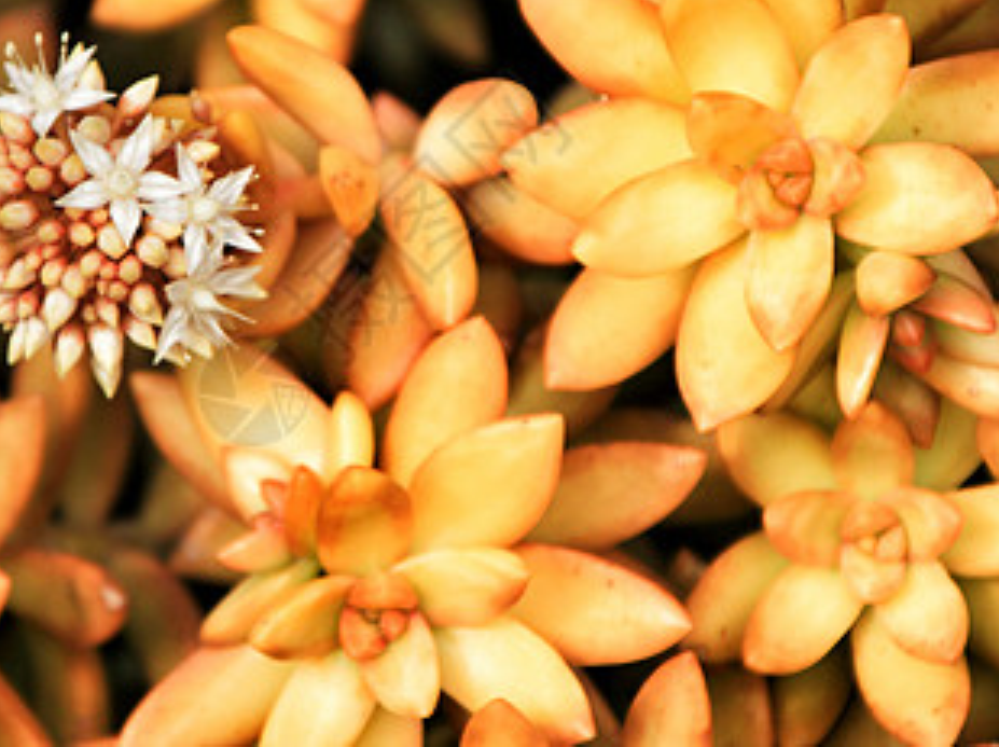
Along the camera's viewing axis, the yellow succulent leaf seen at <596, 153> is 339 mm out.
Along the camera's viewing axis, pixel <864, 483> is 346 mm out.
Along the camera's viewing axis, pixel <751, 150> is 333 mm out.
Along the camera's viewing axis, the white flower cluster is 325 mm out.
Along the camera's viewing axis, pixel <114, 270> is 325 mm out.
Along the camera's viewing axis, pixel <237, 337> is 347 mm out.
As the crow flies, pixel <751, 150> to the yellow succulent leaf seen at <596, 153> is 18 mm.
